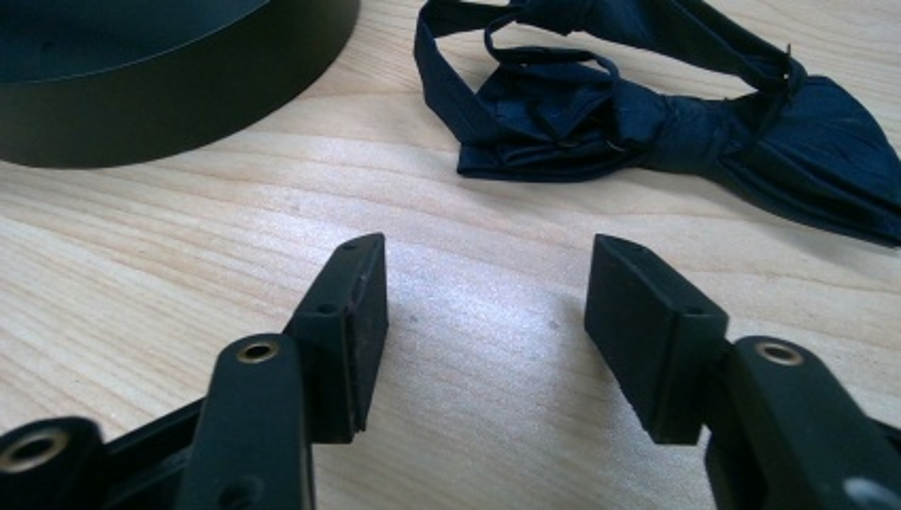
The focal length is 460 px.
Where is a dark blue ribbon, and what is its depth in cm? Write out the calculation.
Location: (557, 122)
Edge pixels: (416, 60), (886, 138)
Apparent span = √((886 - 416)² + (138 - 60)²) = 476 px
Real span ≈ 12.8 cm
Distance = focal length × real span / apparent span = 460 × 12.8 / 476 = 12.4 cm
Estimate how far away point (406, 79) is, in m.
0.151
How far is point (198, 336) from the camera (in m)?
0.108
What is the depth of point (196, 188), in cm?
12.9
